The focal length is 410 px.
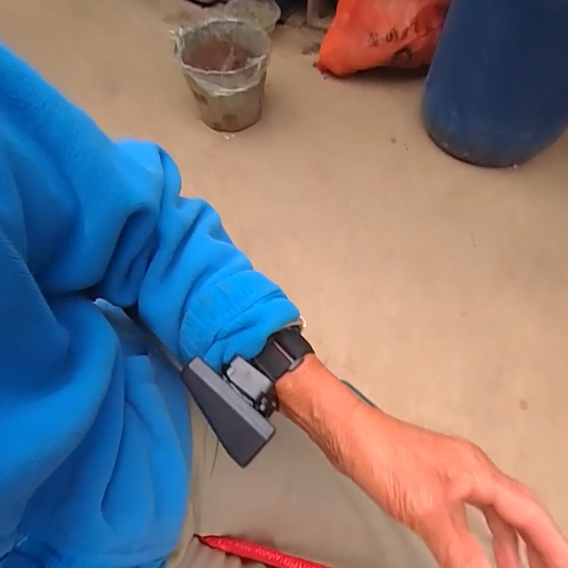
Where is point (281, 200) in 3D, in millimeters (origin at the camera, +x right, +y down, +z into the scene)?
(-6, -204, 994)

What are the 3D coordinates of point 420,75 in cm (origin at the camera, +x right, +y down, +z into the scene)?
(39.0, -59.7, 117.2)

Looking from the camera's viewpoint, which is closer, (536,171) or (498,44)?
(498,44)

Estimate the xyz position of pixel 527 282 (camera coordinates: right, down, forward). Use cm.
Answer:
(51.2, -0.4, 85.7)

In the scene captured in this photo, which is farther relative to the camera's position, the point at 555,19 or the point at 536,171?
the point at 536,171

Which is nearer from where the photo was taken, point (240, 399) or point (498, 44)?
point (240, 399)

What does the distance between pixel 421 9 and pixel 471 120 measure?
38.5cm

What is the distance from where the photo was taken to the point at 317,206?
3.200ft

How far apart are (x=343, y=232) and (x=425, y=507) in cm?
77.5

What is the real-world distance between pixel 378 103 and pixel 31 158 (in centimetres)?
115.4

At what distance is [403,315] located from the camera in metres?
0.865

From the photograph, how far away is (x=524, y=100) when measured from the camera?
836 millimetres

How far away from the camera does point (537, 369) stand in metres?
0.773

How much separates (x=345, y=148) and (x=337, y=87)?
28.8 centimetres

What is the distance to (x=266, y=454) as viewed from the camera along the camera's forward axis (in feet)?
1.236

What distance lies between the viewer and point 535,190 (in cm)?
95.5

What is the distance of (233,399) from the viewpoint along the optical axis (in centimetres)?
24.9

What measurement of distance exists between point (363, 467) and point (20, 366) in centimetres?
18.8

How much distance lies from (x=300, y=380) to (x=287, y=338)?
1.14 inches

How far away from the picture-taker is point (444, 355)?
81.7 cm

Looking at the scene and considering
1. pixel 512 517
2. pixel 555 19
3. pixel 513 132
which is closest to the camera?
pixel 512 517

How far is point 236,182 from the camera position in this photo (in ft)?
3.459

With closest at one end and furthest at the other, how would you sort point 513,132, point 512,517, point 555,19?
point 512,517
point 555,19
point 513,132
